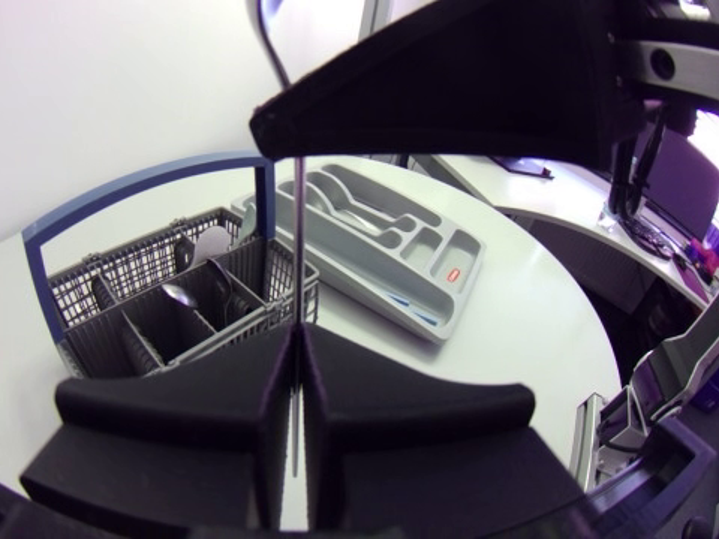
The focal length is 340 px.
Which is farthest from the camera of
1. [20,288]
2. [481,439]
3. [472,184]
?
[472,184]

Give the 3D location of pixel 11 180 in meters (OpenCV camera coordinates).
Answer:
(-0.570, -0.140, 0.323)

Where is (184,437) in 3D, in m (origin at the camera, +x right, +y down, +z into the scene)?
(-0.022, 0.023, 0.036)

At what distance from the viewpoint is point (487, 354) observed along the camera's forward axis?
0.436 meters

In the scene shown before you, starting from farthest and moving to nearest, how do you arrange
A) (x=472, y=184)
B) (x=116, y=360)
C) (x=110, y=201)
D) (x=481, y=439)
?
(x=472, y=184) > (x=116, y=360) > (x=110, y=201) > (x=481, y=439)

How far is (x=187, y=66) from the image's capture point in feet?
1.828

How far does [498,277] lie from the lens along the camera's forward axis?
58.7cm

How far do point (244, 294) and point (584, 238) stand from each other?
89.43 inches

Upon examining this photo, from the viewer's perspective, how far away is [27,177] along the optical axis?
353 millimetres

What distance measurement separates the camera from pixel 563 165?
1.698 meters

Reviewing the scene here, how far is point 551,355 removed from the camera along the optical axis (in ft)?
1.503

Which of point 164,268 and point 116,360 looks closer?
point 116,360

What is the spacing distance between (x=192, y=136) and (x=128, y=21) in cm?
32.6

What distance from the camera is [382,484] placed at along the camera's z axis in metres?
0.036

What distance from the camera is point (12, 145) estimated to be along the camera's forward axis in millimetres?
301

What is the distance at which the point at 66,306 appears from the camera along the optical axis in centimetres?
22.8

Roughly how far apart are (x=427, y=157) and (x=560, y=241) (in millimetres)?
1340

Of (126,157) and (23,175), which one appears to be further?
(126,157)

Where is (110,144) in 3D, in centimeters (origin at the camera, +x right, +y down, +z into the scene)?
(-46.9, -23.8, 48.7)

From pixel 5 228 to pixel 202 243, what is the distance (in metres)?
0.473

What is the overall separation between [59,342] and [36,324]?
20.6 centimetres

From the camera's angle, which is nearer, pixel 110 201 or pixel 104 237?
pixel 110 201

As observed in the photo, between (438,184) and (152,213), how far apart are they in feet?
2.266
